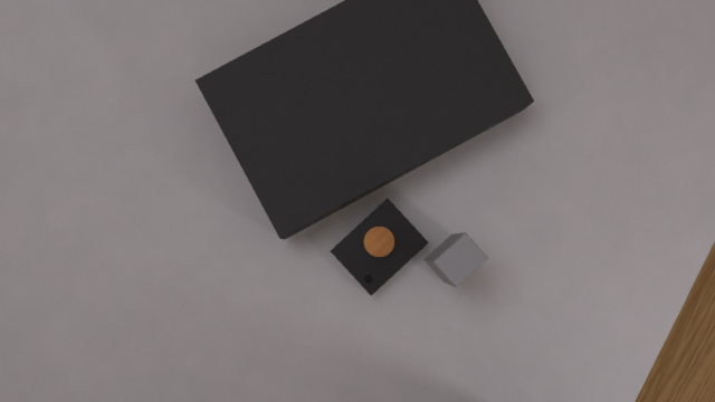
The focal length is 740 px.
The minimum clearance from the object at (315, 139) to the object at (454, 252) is 2.7 inches.
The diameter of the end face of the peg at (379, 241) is 1.1 inches.
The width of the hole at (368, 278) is 0.3 inches.
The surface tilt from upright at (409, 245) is 90°.
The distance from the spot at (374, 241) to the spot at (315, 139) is 4.2 inches.
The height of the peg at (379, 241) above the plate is 0.4 inches.
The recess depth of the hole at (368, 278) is 0.4 inches.
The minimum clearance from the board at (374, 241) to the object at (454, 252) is 0.4 inches.
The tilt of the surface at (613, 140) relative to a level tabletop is 0°.
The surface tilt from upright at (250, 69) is 90°.
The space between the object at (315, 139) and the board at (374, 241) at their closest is 0.5 inches.
